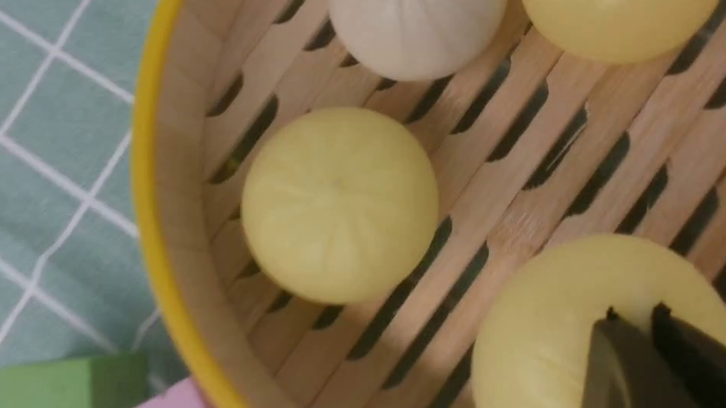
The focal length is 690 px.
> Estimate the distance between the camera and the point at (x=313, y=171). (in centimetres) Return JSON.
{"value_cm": 18.4}
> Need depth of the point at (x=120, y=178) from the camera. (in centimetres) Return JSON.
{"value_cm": 27.3}
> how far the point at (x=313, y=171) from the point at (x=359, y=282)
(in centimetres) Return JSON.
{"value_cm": 3.2}
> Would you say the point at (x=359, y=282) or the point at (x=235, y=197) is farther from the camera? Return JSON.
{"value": "point at (x=235, y=197)"}
